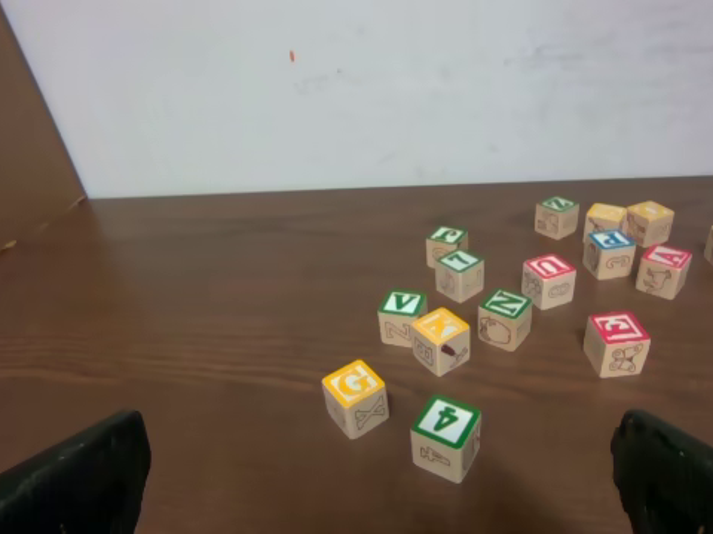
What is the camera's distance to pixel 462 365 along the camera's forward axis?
13.33 inches

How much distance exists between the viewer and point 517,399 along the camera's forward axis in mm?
306

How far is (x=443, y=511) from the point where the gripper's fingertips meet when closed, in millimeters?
187

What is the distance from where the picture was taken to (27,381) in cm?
38.4

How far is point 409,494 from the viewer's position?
0.261m

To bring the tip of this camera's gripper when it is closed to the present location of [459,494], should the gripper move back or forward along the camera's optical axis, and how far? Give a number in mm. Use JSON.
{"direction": "forward", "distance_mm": 162}

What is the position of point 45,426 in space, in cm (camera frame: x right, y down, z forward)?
(-21.6, 11.1, 34.1)

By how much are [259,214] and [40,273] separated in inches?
9.69

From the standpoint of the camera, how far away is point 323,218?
570mm

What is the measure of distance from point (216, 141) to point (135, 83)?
0.119 m

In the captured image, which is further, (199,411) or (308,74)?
(308,74)

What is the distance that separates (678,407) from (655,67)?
0.390 metres

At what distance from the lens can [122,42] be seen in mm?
593

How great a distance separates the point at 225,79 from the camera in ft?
1.947

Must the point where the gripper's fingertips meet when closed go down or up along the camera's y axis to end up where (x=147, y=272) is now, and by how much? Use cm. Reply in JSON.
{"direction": "up", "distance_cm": 2.8}

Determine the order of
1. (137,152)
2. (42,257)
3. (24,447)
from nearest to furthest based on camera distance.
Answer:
(24,447), (42,257), (137,152)

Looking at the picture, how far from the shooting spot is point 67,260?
0.561 m

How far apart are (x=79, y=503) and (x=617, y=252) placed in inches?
15.99

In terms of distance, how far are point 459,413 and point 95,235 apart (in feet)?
1.741

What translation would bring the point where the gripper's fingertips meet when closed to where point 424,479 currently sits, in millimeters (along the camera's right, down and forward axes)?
(35, 85, 173)

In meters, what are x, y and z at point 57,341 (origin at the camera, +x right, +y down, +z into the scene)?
(-0.259, 0.065, 0.426)

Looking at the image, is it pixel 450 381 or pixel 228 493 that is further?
pixel 450 381

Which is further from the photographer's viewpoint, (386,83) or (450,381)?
(386,83)

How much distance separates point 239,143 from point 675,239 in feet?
1.674

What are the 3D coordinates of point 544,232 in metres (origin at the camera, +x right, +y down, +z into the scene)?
(0.187, -0.035, 0.473)

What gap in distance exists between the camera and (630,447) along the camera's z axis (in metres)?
0.088

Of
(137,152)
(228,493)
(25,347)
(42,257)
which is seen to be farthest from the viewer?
(137,152)
